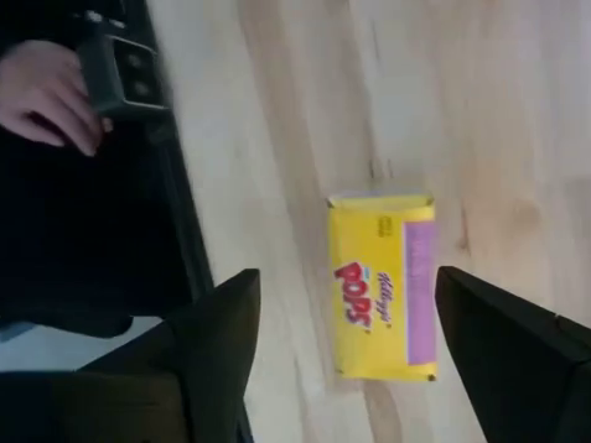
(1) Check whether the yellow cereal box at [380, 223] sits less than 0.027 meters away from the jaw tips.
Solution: no
